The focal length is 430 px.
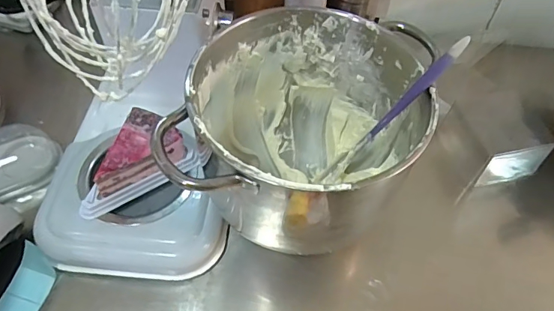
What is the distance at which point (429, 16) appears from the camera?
0.75 meters

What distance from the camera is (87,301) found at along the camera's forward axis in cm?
49.8

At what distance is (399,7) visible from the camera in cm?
74.8

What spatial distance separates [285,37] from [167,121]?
186 millimetres

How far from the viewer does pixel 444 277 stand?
0.52 m

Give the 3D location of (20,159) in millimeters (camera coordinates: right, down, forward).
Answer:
(-331, 5, 565)

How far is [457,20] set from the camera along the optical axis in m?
0.76

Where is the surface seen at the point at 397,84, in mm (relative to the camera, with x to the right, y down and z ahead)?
(132, -78, 468)

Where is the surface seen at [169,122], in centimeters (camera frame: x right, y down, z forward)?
(-9.5, -2.9, 38.4)

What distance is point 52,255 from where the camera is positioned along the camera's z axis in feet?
1.62

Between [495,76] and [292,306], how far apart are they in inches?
18.54

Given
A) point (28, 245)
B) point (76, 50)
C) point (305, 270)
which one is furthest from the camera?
point (305, 270)

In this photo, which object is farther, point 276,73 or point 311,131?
point 311,131

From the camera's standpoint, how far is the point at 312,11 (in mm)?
469

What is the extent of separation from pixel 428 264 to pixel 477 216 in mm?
165

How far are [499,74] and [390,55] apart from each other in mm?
312

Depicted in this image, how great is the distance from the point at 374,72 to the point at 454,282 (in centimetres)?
26.7

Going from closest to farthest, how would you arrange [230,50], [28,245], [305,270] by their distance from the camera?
[230,50] < [28,245] < [305,270]

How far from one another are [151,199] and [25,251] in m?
0.15

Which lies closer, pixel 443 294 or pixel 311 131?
pixel 443 294

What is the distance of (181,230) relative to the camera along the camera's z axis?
1.668 feet

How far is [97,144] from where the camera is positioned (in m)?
0.56

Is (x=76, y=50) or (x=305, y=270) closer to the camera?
(x=76, y=50)
